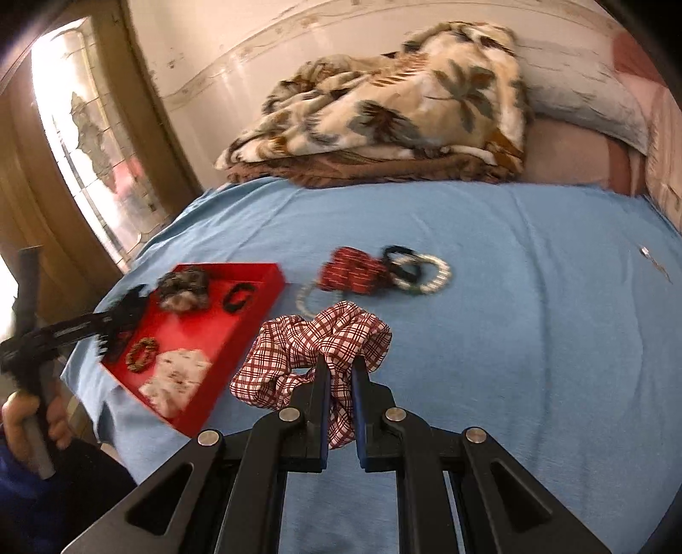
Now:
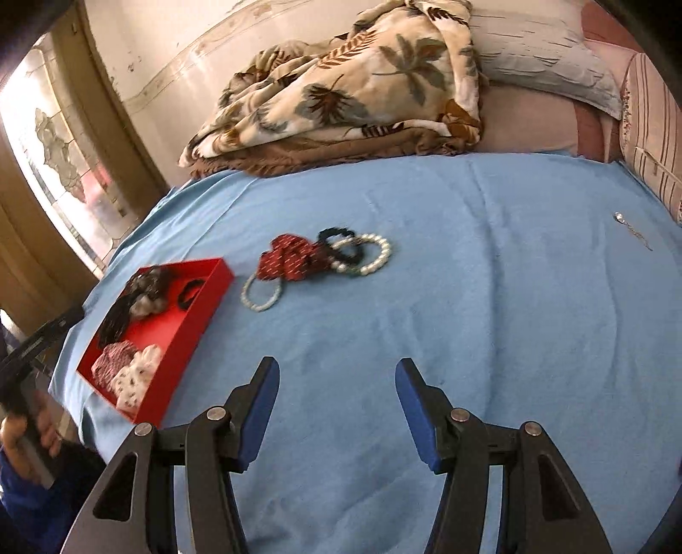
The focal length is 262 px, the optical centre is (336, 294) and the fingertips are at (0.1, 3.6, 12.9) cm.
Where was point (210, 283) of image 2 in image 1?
[264, 287]
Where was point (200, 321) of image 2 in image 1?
[252, 325]
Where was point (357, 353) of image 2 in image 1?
[423, 369]
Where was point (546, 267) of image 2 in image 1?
[584, 297]
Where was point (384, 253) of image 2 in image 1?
[444, 274]
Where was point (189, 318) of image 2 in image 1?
[242, 321]
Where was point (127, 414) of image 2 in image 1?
[163, 416]
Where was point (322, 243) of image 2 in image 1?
[385, 260]
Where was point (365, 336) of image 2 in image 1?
[428, 353]
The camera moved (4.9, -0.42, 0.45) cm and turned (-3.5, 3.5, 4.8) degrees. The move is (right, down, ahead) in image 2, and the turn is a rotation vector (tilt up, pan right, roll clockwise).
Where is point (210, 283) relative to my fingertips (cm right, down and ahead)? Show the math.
Same point in image 1: (264, 287)
Lens distortion: too large to triangulate
Depth by eye ≈ 30.2 cm
Right of the camera ≈ -15.9 cm
Down from the camera ≈ -1.4 cm
Offset = (right, down, depth) - fingertips = (-15.9, -1.4, 30.2) - (0.1, 3.6, 12.9) = (-16.0, -5.0, 17.3) cm
Between the fingers? no
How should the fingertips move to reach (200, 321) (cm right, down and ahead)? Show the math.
Same point in image 1: (252, 325)
Lens distortion: too large to triangulate
Depth by eye ≈ 28.5 cm
Right of the camera ≈ -16.4 cm
Down from the camera ≈ 3.3 cm
Offset = (right, down, depth) - fingertips = (-16.4, 3.3, 28.5) - (0.1, 3.6, 12.9) = (-16.5, -0.3, 15.6) cm
Between the fingers? no
